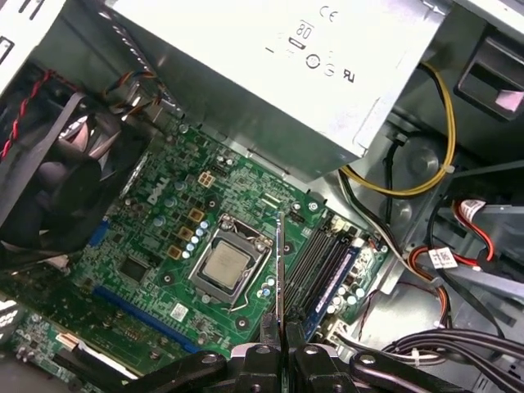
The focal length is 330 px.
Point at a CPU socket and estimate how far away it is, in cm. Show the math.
Pixel: (237, 250)
Edges: (212, 297), (250, 227)
Span in the image = √((250 - 212)² + (297 - 227)²) = 80 px
True span ≈ 6.8 cm
Distance = focal length × true span / span in the image = 330 × 6.8 / 80 = 28.1 cm
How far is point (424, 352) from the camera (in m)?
0.230
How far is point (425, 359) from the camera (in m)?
0.226
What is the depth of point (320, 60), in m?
0.144
